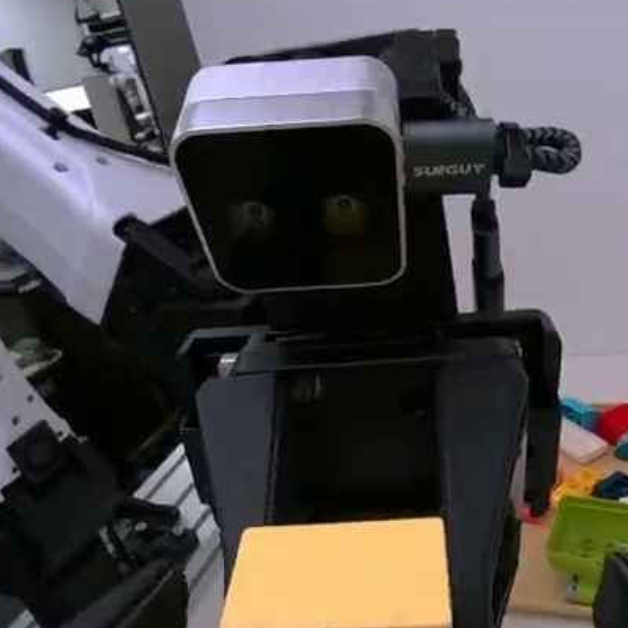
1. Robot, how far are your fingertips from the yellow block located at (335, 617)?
Distance is 15 millimeters.
